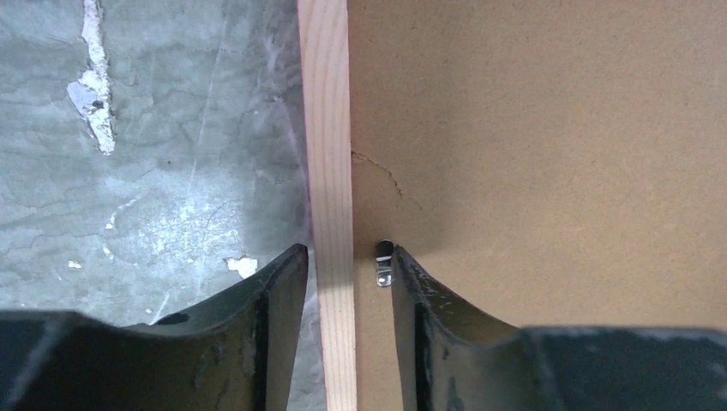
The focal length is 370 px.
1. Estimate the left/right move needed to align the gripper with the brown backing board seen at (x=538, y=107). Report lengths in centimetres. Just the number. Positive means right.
7.1
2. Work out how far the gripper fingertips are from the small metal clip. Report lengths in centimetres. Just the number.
1.6
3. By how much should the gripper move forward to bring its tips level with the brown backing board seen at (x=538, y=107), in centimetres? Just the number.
3.5
